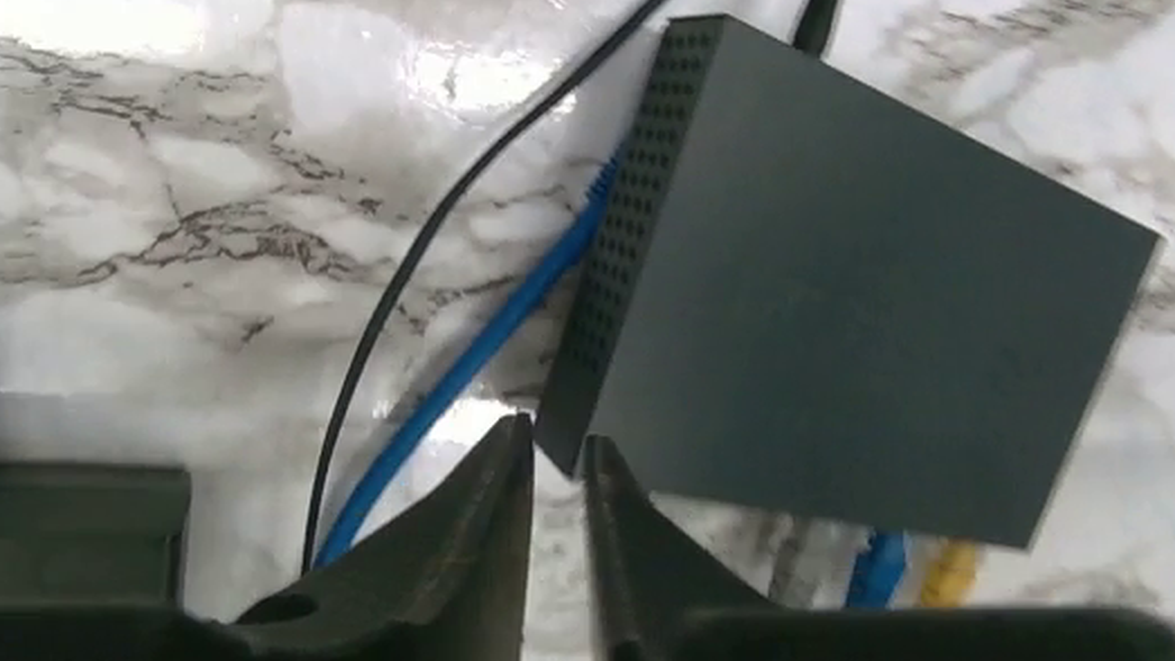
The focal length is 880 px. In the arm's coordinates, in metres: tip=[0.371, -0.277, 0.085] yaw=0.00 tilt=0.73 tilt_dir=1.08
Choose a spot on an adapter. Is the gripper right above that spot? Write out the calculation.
Adapter: at (845, 315)
Going straight down, the gripper lands at: (456, 369)
Error right in the picture ≈ 0.086 m
Error up in the picture ≈ 0.011 m
Picture right, in the arm's axes = (cos(yaw), sin(yaw)) = (cos(0.00), sin(0.00)) = (1.000, 0.000)
Picture up, in the arm's axes = (-sin(yaw), cos(yaw)) = (0.000, 1.000)
Move = error right * picture right + error up * picture up = 0.086 * (1.000, 0.000) + 0.011 * (0.000, 1.000) = (0.086, 0.011) m
New position = tip + move = (0.371, -0.277) + (0.086, 0.011) = (0.457, -0.266) m
Distance to move = sqrt(0.086^2 + 0.011^2) = 0.087 m
Lined up (within 0.02 m)? 0.087 >= 0.02, so no
